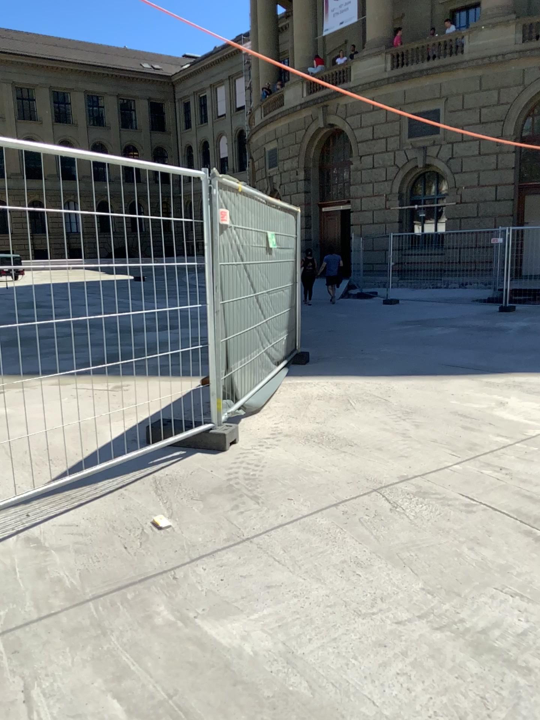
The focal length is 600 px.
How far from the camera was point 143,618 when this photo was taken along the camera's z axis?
239cm

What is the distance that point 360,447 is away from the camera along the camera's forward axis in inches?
172

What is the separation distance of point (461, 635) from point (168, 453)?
2493 mm

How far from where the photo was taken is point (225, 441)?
4.49 metres

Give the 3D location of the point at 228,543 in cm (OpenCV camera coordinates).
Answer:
(-22, 93, 299)

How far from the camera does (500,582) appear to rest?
8.48 feet

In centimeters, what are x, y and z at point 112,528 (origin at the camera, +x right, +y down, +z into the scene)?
(-84, 90, 315)

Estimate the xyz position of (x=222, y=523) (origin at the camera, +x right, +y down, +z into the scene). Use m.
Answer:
(-0.26, 0.89, 3.21)

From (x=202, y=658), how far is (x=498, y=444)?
9.80 feet

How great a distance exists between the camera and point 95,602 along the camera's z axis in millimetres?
2506

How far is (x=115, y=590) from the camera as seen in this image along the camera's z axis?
259cm

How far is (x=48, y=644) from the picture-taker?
225cm

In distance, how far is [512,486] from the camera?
364cm

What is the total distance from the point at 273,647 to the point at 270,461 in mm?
1939

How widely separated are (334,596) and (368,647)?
0.34 meters

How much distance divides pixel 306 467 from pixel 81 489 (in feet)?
4.74

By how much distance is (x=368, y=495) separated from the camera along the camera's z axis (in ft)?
11.6
